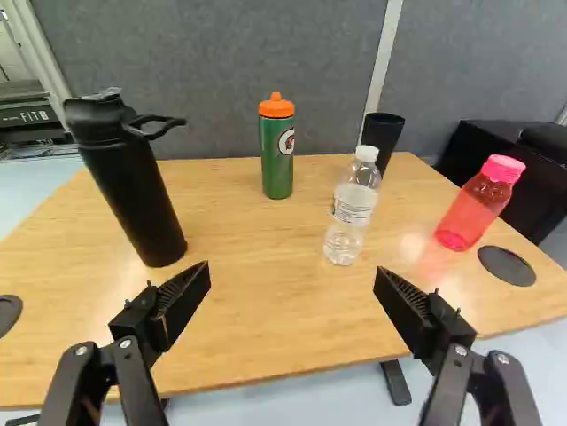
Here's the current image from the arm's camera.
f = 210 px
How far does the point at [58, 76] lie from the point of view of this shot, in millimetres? 501
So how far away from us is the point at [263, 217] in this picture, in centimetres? 47.1
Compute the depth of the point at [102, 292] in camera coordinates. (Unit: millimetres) 325
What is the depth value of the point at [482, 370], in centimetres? 10.0
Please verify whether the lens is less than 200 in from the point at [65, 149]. yes
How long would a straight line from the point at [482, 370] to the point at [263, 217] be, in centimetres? 41.0
